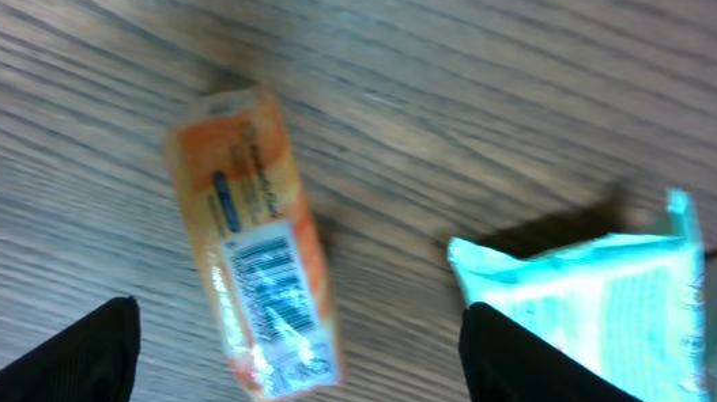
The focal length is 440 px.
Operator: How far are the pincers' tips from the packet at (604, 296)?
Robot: 11.1 cm in a straight line.
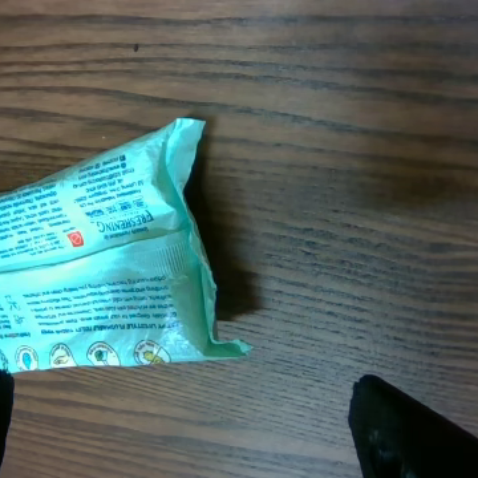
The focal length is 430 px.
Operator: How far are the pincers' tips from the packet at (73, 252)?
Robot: 6.8 cm in a straight line.
